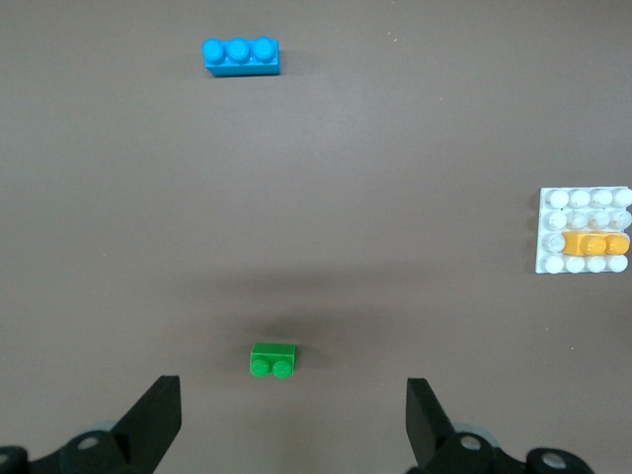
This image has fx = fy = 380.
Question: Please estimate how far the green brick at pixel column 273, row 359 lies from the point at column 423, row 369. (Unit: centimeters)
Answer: 23.4 cm

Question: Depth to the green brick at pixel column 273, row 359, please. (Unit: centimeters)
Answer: 54.3 cm

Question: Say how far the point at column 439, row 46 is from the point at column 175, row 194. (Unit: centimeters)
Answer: 42.3 cm

